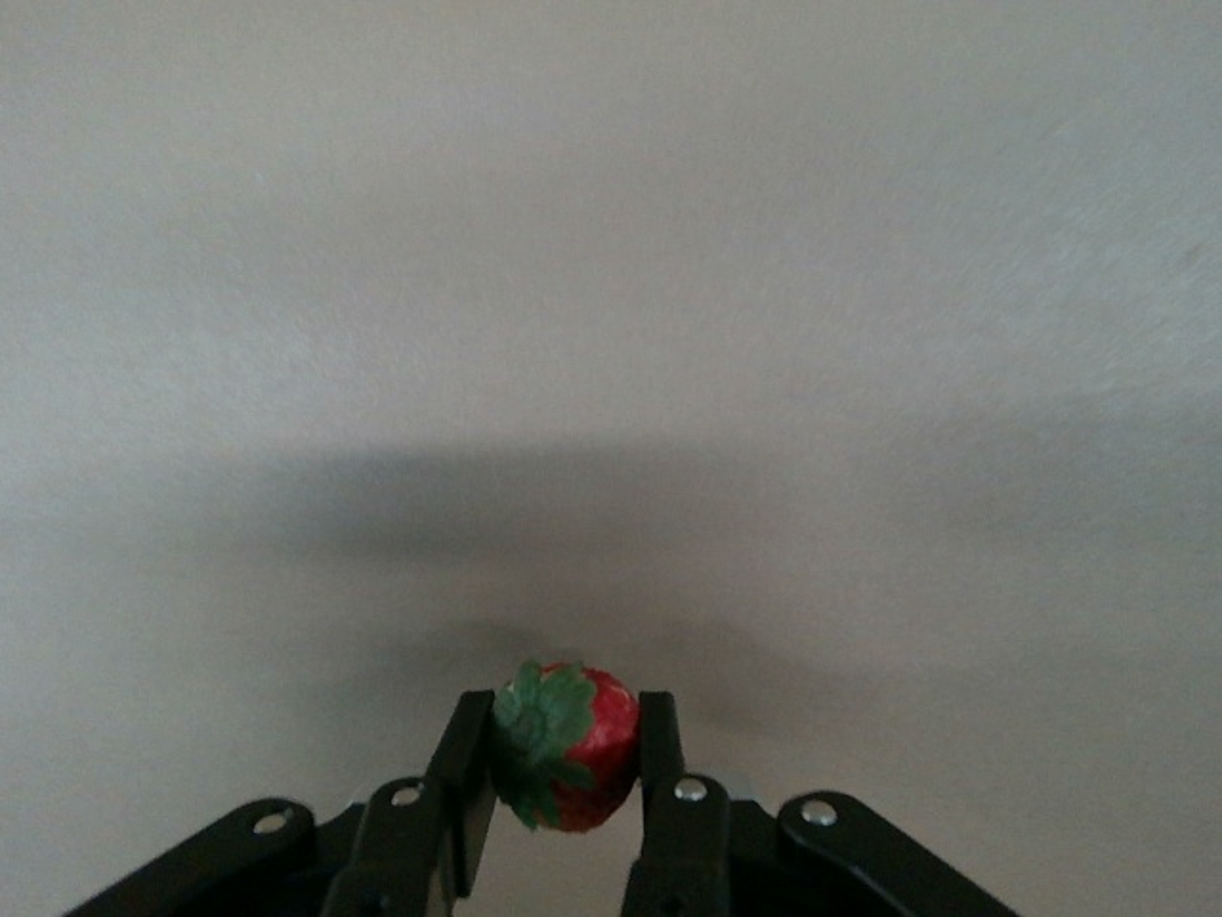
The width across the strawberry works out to 2.8 centimeters.
